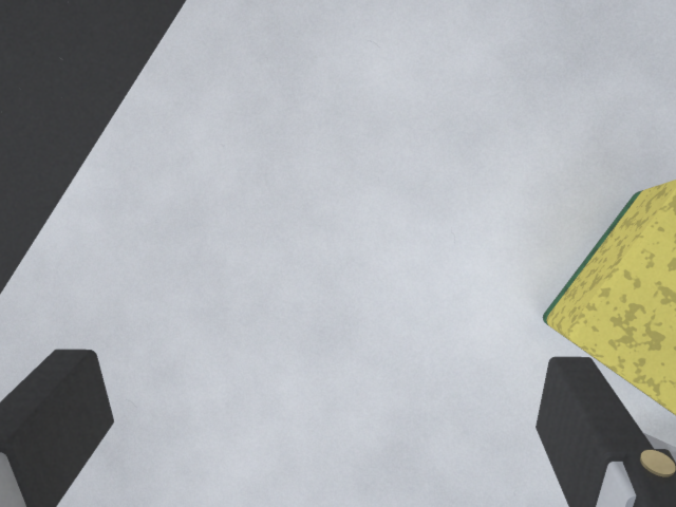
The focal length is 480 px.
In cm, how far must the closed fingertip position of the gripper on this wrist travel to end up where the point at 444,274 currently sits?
9.2

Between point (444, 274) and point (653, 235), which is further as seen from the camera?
point (444, 274)

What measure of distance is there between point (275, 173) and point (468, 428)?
4.91 inches

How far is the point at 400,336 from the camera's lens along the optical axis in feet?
0.602

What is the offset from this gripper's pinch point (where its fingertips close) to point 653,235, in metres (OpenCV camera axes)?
(0.093, -0.035, 0.028)

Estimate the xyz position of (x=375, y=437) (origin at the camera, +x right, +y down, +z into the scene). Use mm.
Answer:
(15, 72, 185)

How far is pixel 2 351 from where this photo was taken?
0.221m

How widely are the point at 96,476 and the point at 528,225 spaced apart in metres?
0.207

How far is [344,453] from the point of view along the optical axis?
0.617ft

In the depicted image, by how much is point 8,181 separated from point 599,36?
1.178m

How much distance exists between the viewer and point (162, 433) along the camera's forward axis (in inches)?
8.06

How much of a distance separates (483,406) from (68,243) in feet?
0.609

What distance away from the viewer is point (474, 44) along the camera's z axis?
7.01 inches

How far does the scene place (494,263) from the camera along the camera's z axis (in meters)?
0.176

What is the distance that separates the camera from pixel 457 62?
0.588 ft

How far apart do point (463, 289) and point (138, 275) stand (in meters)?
0.134

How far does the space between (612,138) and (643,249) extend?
2.22 inches

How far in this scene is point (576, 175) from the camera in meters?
0.170

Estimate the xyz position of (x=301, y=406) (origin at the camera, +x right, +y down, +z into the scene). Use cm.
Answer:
(-1.4, 6.1, 19.2)

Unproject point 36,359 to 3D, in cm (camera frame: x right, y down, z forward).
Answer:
(-13.1, 4.6, 21.7)

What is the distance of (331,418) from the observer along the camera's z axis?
18.9cm
